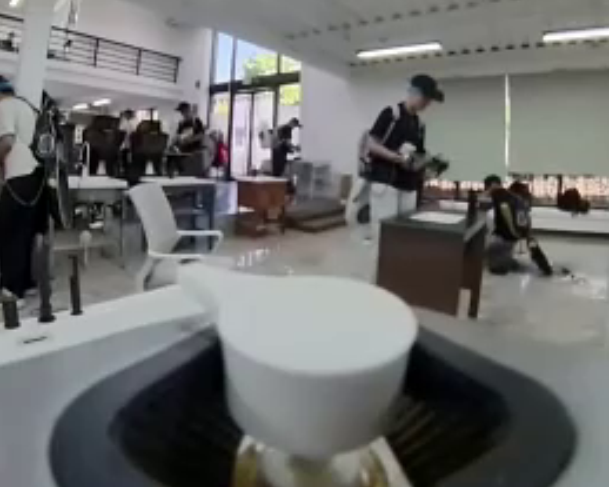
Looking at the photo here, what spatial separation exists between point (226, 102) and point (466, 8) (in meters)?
3.805

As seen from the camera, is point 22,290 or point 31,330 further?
point 22,290

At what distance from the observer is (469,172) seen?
505.3cm

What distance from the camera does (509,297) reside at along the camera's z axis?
2.697 metres

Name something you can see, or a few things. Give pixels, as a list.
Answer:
- bottle [306, 481]

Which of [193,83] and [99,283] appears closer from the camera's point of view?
[99,283]

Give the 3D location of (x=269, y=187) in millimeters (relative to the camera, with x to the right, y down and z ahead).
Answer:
(-437, -686, 4344)

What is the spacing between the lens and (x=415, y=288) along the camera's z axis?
73.41 inches

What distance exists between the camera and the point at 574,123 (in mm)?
4185

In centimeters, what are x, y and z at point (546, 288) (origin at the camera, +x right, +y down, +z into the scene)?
(207.6, 48.4, 283.3)

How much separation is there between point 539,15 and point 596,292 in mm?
2776

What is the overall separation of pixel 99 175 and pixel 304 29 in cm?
315.2

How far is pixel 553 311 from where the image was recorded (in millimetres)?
2392

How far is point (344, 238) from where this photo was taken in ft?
15.266

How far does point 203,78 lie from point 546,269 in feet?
17.796

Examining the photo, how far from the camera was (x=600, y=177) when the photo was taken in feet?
13.791

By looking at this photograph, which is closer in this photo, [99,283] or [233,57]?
[99,283]

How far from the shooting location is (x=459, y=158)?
507.1 centimetres
